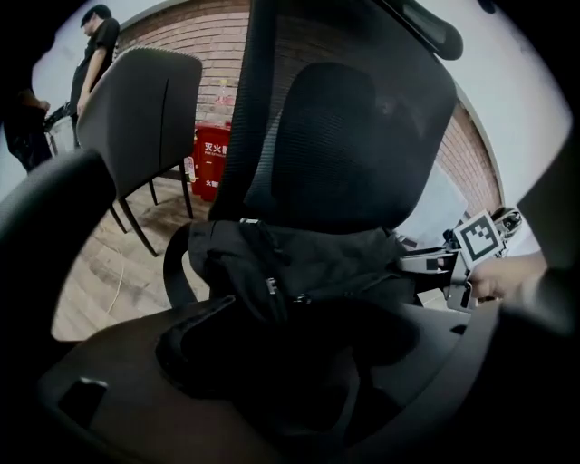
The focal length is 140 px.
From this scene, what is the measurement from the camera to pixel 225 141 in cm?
61.3

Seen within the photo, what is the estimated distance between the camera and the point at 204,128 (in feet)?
1.830

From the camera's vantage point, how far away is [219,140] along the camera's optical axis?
604mm

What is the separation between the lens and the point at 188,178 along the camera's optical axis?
909 millimetres

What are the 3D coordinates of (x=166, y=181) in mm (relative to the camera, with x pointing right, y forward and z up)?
(-1077, 905, 422)

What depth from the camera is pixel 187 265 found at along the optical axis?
1.930ft

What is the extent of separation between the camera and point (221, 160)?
2.263 feet

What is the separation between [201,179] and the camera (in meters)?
0.794

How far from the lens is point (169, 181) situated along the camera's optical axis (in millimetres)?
915

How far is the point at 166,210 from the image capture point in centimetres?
73.9
